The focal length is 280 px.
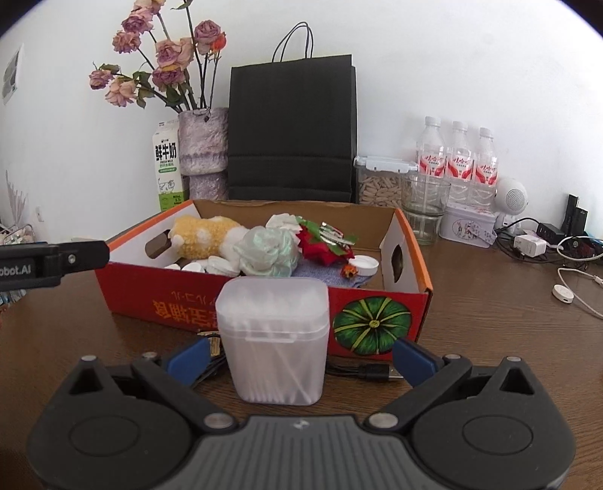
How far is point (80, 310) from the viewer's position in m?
0.277

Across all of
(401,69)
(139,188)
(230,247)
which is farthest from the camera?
(139,188)

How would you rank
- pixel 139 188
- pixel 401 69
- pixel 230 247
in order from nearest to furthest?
pixel 230 247 < pixel 401 69 < pixel 139 188

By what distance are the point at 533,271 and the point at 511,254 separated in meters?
0.063

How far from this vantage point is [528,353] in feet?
0.684

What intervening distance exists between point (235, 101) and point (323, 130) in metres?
0.194

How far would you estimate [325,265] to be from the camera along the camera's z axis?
0.289 metres

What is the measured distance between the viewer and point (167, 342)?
239 millimetres

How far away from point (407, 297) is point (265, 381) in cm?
11.2

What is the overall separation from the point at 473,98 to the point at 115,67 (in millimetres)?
831

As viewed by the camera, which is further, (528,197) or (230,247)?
(528,197)

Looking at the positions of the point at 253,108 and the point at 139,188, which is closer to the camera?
the point at 253,108

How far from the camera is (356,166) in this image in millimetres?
484

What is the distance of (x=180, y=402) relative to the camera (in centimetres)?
6.0

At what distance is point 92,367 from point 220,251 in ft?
0.945

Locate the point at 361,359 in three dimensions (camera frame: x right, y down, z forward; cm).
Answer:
(4.9, 7.3, 22.4)

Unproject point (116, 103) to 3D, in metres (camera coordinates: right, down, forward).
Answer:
(-0.394, -0.357, 0.413)

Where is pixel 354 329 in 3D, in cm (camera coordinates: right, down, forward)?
(3.9, 4.3, 20.8)

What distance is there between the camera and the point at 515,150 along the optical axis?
0.454m

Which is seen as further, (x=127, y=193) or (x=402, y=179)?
(x=127, y=193)

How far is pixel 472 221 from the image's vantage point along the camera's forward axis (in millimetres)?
437

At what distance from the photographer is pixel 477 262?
39.0cm

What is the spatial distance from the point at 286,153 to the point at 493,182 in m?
0.434
